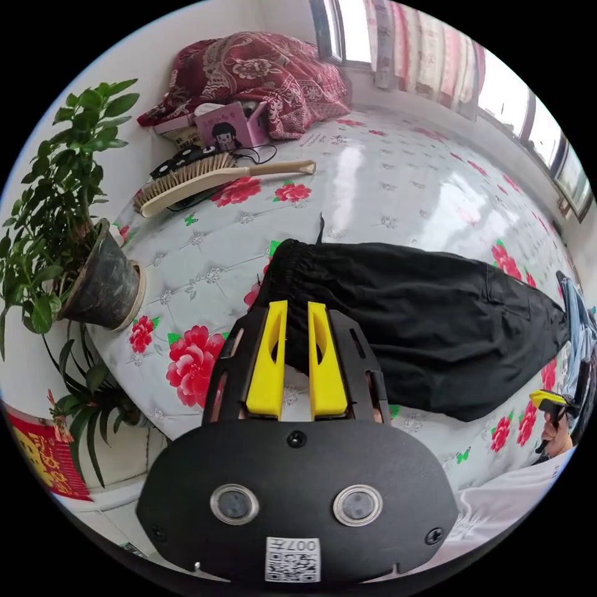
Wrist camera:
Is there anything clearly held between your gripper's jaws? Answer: No, nothing clearly held
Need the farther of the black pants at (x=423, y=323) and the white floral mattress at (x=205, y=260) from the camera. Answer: That's the white floral mattress.
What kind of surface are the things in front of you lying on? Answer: They are on a wide, shiny whitish surface printed with red flowers, beside windows.
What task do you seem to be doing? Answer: Folding or arranging clothes
